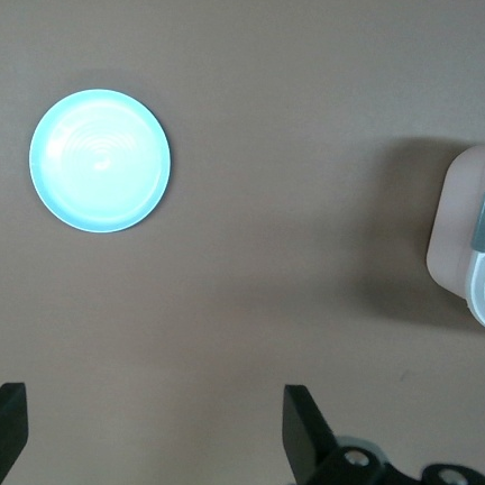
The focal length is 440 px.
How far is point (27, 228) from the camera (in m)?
0.60
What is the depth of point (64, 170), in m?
0.58
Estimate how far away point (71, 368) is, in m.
0.63
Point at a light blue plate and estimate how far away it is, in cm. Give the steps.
Location: (100, 161)
Opposite edges: (29, 161), (170, 161)
Apparent span = 170 - 29 = 141 px
True span ~ 18.6 cm
Distance from the camera = focal length * true span / apparent span = 440 * 18.6 / 141 = 58.0 cm
